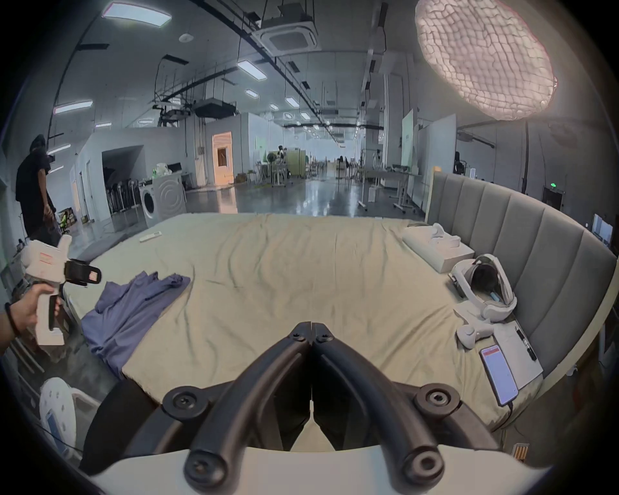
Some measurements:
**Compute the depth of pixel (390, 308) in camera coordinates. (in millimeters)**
430 millimeters

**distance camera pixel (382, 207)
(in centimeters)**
333 centimeters

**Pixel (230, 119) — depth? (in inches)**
228 inches

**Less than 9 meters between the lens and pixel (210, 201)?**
yes

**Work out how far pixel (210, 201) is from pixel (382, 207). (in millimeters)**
4180 millimeters

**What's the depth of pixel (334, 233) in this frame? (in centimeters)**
88 centimeters

